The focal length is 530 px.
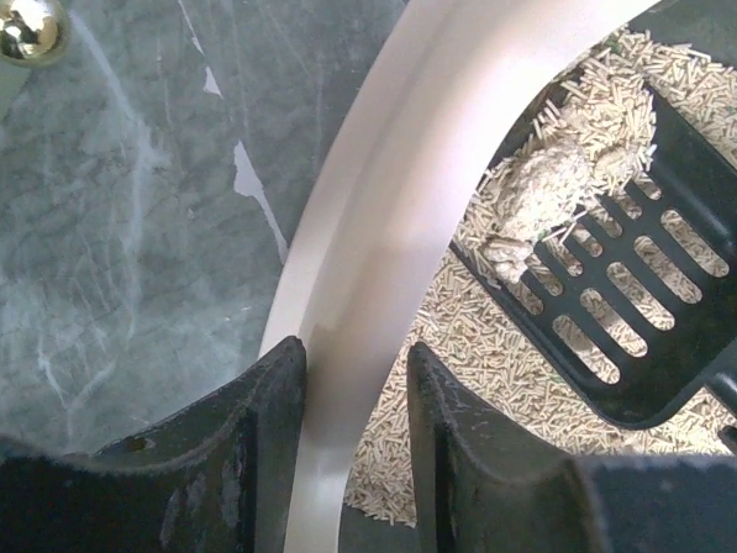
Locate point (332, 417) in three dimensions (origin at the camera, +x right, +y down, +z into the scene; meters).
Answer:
(-0.009, 0.035, 0.131)

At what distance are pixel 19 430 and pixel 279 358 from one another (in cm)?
16.7

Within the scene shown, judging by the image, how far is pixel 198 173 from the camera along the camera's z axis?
21.1cm

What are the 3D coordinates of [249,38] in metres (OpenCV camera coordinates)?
(-0.045, -0.090, 0.203)

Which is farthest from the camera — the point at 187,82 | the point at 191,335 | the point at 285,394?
the point at 191,335

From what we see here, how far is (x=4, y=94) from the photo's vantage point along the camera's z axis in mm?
169

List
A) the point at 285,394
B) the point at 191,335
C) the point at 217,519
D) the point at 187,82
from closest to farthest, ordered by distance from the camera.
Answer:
the point at 217,519, the point at 285,394, the point at 187,82, the point at 191,335

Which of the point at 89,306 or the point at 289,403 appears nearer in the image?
the point at 289,403

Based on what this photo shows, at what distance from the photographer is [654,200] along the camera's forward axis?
8.36 inches

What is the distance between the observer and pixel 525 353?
236 mm

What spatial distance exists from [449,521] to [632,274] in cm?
17.1

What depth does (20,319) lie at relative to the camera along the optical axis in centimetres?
21.4

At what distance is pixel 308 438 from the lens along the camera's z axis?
0.14 metres

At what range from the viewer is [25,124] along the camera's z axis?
0.20m

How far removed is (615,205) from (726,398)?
0.274 feet

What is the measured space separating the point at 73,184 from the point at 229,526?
0.17 m

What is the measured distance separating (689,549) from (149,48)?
0.22 metres

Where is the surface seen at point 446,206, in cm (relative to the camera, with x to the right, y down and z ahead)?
(1.7, -1.5, 11.7)

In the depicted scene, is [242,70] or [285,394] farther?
[242,70]

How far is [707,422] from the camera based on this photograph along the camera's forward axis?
0.843 ft

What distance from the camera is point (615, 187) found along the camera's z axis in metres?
0.21

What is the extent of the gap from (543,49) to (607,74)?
0.356ft

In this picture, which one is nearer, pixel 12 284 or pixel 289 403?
pixel 289 403
